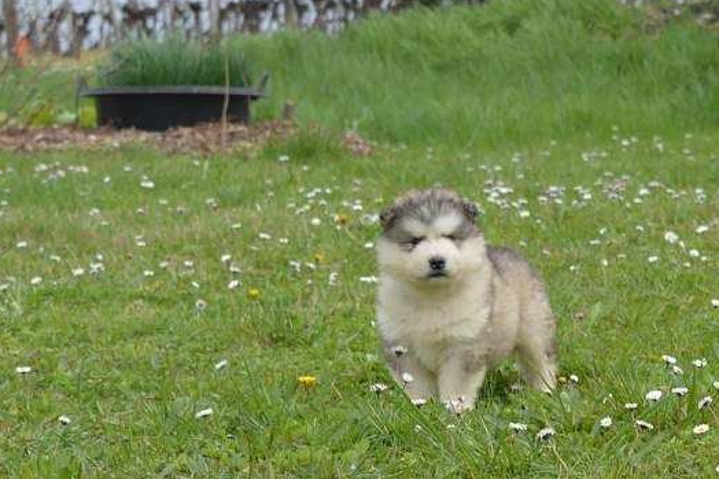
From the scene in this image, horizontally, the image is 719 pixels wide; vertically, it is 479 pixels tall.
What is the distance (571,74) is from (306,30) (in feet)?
17.7

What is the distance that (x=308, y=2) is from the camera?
26689 millimetres

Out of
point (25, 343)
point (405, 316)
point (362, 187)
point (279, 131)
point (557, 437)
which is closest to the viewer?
point (557, 437)

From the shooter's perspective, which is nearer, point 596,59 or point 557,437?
point 557,437

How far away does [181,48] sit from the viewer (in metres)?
14.2

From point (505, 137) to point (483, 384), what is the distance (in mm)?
8396

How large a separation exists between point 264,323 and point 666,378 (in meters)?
2.19

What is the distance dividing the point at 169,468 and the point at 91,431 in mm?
699

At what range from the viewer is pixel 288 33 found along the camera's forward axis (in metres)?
18.0

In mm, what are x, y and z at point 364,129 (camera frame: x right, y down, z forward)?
(54, -1241, 14034)

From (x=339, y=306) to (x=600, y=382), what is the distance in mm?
2095

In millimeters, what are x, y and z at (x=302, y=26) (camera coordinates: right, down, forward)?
(-1108, -4136, 24121)

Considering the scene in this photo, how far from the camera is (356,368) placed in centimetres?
533

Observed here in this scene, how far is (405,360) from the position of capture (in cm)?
476

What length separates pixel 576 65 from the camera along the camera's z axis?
15433mm

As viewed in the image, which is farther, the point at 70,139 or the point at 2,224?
the point at 70,139

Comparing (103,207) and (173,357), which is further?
(103,207)

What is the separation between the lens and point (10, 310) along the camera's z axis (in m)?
6.37

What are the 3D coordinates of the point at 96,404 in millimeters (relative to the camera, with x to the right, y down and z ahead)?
(-1030, 645, 4883)

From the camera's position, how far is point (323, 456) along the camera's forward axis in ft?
12.8

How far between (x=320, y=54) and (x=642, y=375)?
13.1 meters

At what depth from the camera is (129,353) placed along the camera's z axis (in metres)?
5.64

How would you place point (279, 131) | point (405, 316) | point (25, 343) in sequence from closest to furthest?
point (405, 316) → point (25, 343) → point (279, 131)
